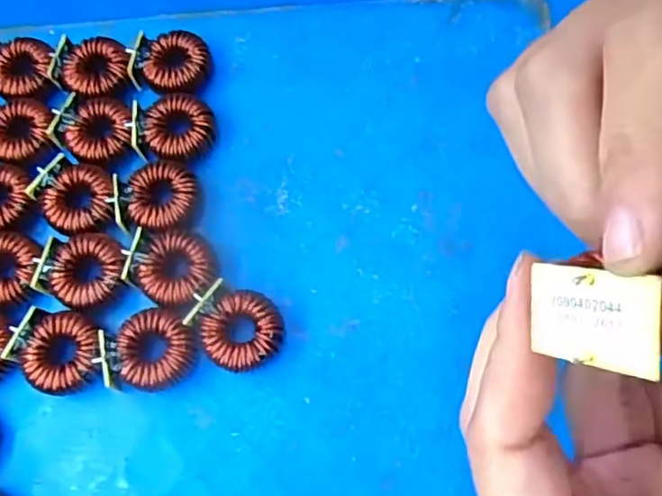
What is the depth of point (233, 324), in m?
0.255
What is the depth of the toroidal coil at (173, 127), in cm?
30.0
